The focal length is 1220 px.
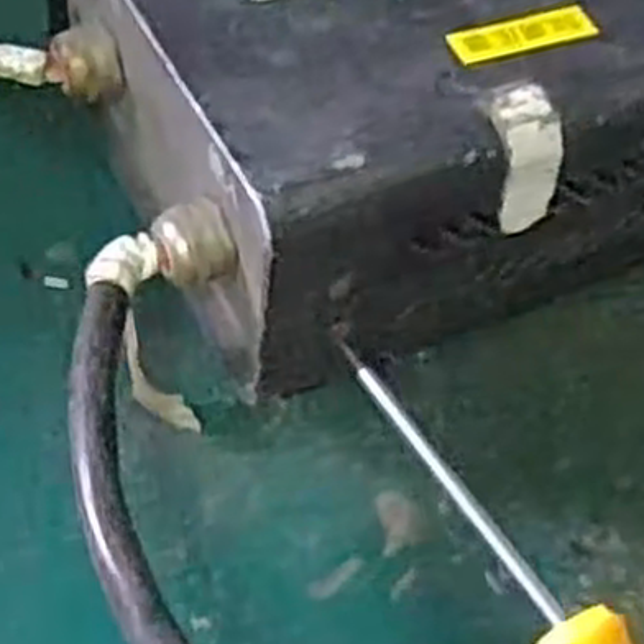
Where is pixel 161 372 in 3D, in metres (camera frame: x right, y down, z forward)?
(-0.053, 0.016, 0.399)

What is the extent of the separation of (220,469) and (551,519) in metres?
0.101

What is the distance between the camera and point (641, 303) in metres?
0.425

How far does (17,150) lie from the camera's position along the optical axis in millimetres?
434

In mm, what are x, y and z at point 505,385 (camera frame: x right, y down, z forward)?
(58, 20, 404)

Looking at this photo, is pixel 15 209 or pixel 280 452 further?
pixel 15 209

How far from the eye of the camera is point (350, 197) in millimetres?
315

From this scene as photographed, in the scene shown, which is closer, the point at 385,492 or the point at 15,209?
the point at 385,492

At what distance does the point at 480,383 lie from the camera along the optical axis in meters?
0.403

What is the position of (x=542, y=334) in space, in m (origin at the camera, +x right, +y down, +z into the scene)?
(0.071, 0.004, 0.416)

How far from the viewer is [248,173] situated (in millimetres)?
311

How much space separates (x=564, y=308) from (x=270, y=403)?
0.347 feet

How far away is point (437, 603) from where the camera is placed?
36.0 centimetres

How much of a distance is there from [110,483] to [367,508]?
10.0 cm

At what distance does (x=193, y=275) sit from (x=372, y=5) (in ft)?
0.304

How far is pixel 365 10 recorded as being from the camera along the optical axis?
353 mm

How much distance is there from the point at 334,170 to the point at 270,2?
0.069 meters

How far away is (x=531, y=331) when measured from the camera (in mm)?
416

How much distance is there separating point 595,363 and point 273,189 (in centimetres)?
15.3

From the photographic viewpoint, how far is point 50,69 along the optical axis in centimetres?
40.7
